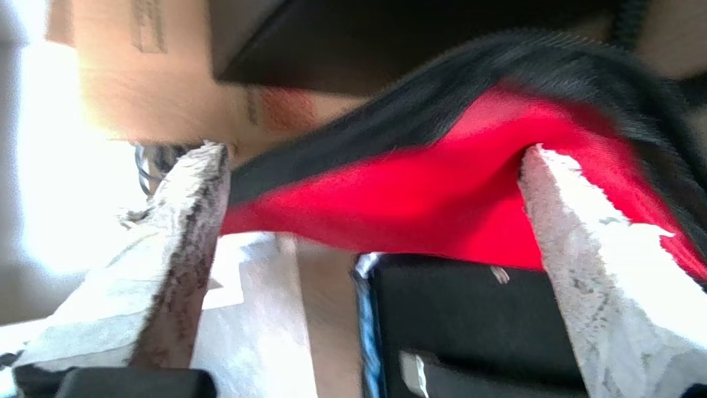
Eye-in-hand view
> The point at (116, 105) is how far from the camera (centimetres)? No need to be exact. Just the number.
35
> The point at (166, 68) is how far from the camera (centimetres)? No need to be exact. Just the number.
38
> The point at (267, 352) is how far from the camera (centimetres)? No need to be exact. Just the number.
86
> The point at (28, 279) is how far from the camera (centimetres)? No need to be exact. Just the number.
70
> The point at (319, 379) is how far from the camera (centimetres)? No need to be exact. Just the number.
71
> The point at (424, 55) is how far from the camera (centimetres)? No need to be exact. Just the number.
39
